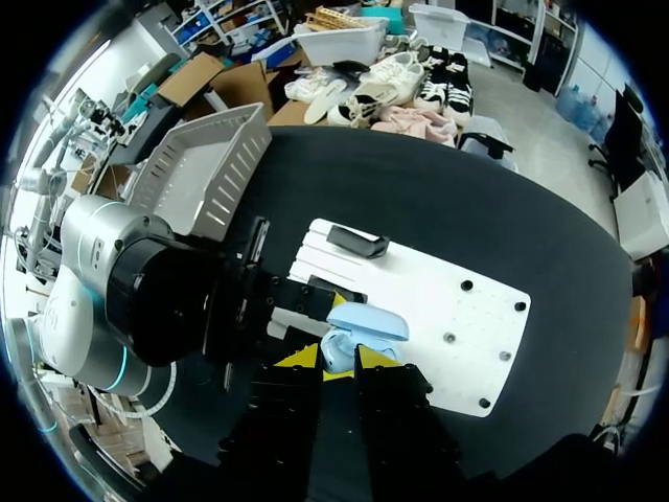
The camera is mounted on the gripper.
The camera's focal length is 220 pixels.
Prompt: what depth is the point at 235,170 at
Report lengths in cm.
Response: approx. 29.1 centimeters

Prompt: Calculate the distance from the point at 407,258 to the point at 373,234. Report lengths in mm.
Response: approx. 51 millimeters

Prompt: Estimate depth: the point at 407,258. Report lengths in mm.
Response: approx. 241 millimeters

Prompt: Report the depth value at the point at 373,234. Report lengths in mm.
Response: approx. 265 millimeters

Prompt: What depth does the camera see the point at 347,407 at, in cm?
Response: approx. 22.1 centimeters

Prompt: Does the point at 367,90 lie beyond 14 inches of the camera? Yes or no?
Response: yes

